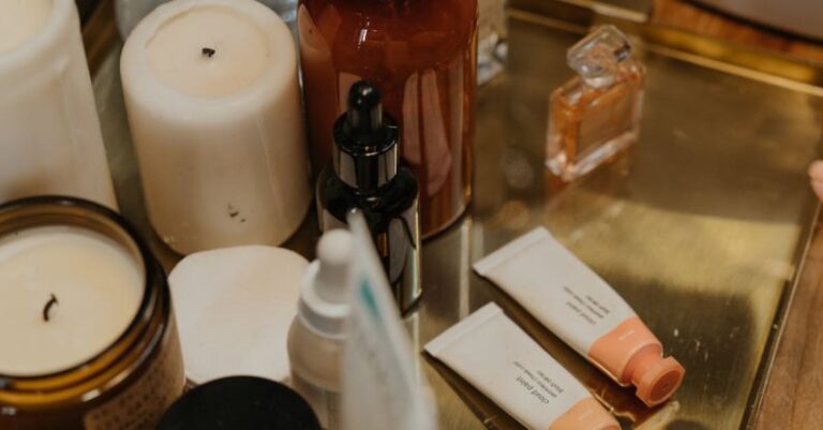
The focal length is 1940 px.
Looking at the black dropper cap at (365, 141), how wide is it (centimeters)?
2.2
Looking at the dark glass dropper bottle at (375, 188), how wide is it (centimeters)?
3.5
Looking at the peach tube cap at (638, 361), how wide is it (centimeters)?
2.1
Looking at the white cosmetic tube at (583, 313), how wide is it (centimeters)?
2.6
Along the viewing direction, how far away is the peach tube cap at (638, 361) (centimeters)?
69.4
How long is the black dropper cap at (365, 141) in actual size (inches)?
1.5
